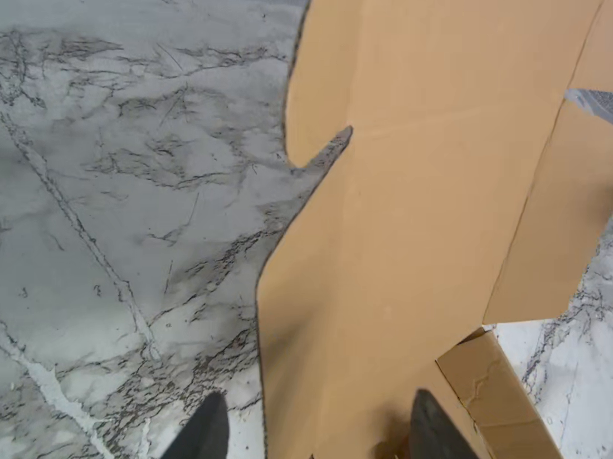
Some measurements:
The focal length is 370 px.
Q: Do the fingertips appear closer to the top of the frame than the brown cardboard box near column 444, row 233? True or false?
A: False.
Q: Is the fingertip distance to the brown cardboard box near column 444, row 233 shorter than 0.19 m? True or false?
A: True.
